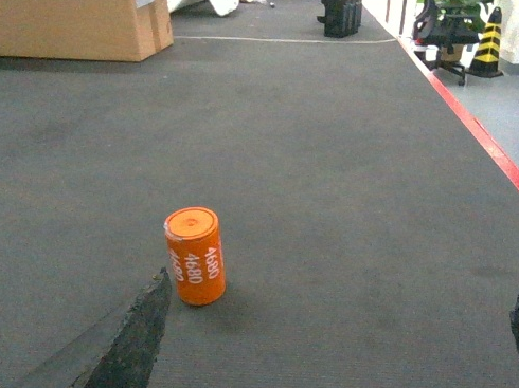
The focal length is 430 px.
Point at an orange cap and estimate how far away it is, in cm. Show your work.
Position in the image: (195, 257)
Opposite edges: (189, 207), (201, 306)
Size in the image = sqrt((201 - 189)^2 + (306 - 207)^2) = 100 px
Real size ≈ 9.1 cm
Distance = focal length * real size / size in the image = 430 * 9.1 / 100 = 39.1 cm
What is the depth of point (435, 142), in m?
0.740
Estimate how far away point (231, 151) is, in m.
0.685
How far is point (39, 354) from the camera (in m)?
0.342
